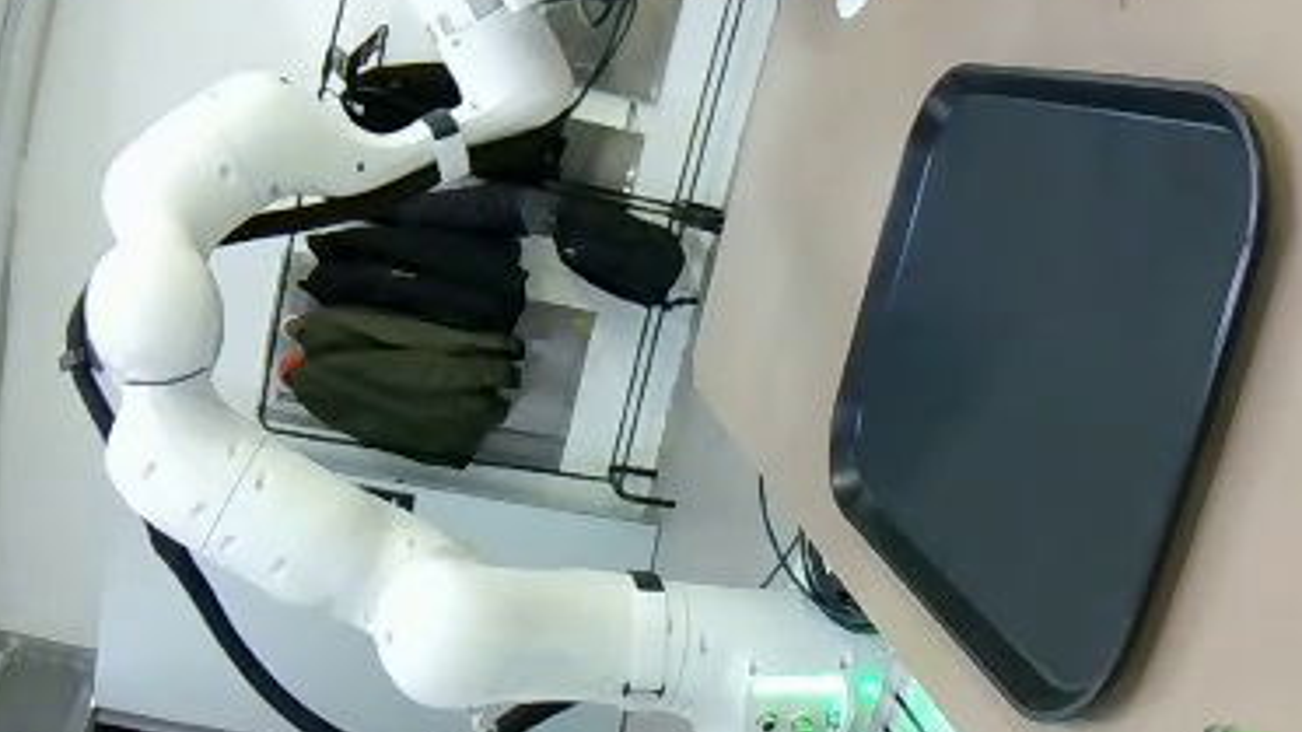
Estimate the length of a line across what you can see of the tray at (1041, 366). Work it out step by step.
Real span ≈ 26.4 cm
Edges: (964, 646), (1121, 79)
Span in pixels = √((1121 - 964)² + (646 - 79)²) = 588 px
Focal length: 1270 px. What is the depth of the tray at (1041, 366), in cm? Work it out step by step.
Distance from the camera = focal length · real span / span in pixels = 1270 · 26.4 / 588 = 57.0 cm
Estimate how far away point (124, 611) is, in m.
3.924
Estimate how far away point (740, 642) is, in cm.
100.1
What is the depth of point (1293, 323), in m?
0.419
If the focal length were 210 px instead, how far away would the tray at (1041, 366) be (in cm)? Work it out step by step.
Distance from the camera = focal length · real span / span in pixels = 210 · 26.4 / 588 = 9.4 cm
